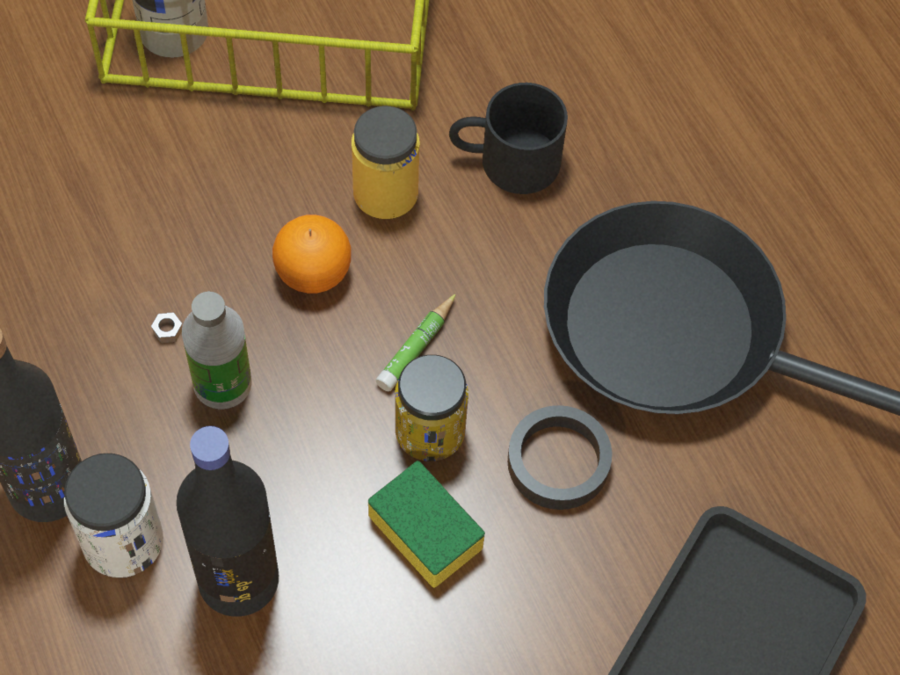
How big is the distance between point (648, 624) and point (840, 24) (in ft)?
2.444

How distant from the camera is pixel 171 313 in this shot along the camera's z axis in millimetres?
1778

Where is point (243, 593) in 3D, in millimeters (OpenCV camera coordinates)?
(-184, 229, 1597)

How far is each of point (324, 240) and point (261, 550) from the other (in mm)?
354

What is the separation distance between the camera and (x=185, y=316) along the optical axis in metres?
1.792

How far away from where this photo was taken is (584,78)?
1.943 meters

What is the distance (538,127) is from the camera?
6.222 ft

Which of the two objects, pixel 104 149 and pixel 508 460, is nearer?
pixel 508 460

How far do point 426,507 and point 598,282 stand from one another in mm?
318

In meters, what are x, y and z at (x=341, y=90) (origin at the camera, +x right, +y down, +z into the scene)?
(-0.117, -0.266, 1.926)

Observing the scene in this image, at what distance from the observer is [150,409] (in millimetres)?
1743

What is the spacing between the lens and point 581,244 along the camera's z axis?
1.808m

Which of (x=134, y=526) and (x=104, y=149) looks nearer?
(x=134, y=526)

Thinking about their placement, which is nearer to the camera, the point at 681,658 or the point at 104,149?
the point at 681,658

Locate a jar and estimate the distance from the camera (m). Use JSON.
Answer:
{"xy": [113, 515], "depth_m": 1.555}

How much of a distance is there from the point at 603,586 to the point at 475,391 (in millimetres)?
233

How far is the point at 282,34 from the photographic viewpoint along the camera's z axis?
5.989 feet

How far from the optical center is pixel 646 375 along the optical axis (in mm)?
1771
